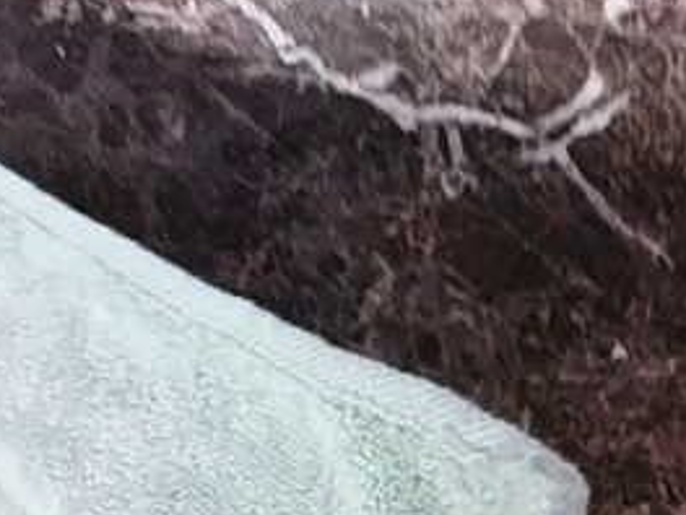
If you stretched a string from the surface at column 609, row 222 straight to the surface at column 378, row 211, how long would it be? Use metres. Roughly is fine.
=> About 0.07 metres
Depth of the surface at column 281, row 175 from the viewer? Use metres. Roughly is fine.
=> About 0.28 metres
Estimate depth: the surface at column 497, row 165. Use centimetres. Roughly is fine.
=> About 24 centimetres
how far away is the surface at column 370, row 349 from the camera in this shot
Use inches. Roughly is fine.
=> About 10 inches
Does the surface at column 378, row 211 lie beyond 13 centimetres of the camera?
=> Yes
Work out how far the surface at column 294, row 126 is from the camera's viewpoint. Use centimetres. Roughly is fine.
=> About 28 centimetres
